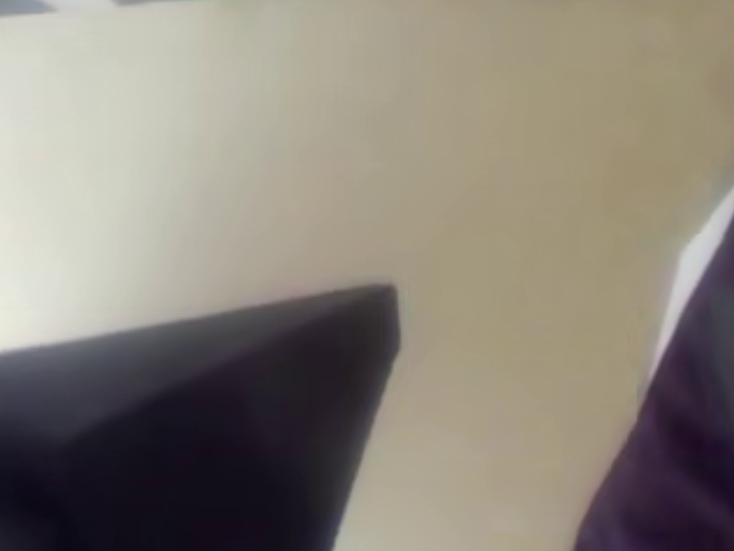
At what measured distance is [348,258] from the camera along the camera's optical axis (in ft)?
1.112

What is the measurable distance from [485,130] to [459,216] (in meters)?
0.034

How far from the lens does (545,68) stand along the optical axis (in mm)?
284

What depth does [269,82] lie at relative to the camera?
0.394m

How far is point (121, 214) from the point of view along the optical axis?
1.551 feet

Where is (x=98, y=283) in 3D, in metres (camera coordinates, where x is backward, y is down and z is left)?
(-0.480, 0.011, 0.169)

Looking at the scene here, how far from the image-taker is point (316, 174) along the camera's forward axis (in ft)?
1.182

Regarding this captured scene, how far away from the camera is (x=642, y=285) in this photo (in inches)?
9.80

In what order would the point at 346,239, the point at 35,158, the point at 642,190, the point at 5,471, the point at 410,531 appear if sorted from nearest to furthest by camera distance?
1. the point at 5,471
2. the point at 642,190
3. the point at 410,531
4. the point at 346,239
5. the point at 35,158

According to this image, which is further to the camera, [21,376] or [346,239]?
[346,239]

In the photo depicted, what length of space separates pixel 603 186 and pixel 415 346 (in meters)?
0.097

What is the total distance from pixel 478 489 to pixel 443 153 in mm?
131

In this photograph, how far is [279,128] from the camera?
1.257 feet

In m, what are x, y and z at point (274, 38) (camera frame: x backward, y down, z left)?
(-0.398, -0.119, 0.051)

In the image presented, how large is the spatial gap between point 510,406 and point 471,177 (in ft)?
0.290

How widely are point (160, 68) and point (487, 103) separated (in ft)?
0.829

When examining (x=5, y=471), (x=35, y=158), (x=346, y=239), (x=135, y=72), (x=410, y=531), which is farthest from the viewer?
(x=35, y=158)

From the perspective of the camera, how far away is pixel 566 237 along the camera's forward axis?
0.886 feet

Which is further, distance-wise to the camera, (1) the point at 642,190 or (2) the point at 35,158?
(2) the point at 35,158

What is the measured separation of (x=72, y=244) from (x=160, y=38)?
148 mm

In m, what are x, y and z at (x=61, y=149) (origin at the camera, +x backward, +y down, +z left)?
(-0.549, -0.080, 0.227)

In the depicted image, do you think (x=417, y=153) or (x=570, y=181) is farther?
(x=417, y=153)

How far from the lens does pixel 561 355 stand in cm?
26.7
